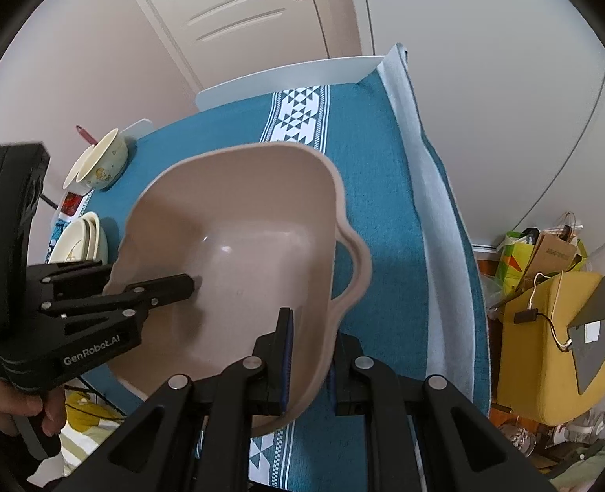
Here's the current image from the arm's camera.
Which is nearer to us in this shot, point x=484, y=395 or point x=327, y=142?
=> point x=484, y=395
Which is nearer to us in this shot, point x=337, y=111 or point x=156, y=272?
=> point x=156, y=272
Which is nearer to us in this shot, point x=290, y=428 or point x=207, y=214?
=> point x=290, y=428
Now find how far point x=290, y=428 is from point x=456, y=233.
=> roughly 14.4 cm
